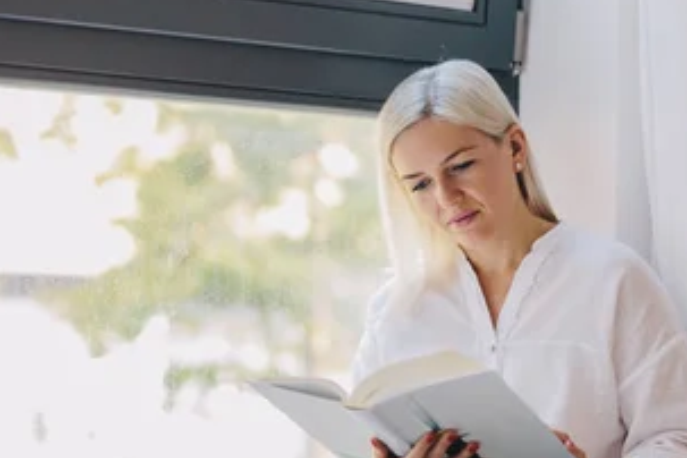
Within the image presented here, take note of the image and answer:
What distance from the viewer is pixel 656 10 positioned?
97.9 inches

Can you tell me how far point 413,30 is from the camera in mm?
2698

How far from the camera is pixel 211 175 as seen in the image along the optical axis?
2.59 meters

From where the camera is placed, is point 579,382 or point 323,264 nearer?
point 579,382

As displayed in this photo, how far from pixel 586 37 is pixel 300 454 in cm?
86

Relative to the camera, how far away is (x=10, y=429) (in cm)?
239

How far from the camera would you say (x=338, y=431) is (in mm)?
2063

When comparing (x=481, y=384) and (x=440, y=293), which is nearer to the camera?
(x=481, y=384)

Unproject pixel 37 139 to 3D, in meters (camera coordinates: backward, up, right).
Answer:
(-2.43, 0.14, -0.48)

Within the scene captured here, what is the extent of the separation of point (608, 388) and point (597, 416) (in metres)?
0.04

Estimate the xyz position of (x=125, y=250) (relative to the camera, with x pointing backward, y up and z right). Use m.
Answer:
(-2.50, -0.03, -0.35)

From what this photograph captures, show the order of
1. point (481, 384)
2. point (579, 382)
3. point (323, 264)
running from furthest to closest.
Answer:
point (323, 264), point (579, 382), point (481, 384)

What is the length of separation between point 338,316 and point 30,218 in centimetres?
60

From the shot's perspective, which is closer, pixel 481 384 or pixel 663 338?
pixel 481 384

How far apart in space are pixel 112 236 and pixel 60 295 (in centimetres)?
13

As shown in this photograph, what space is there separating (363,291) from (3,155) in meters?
0.70

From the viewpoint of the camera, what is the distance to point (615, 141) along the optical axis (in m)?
2.60

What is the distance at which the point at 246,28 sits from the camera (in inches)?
99.5

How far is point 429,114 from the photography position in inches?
93.1

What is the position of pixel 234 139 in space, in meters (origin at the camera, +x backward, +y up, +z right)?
(-2.61, 0.15, -0.18)

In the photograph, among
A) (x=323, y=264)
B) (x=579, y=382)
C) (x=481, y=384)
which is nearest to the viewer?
(x=481, y=384)

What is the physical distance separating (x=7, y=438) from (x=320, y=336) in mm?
593

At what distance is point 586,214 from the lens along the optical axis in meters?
2.67
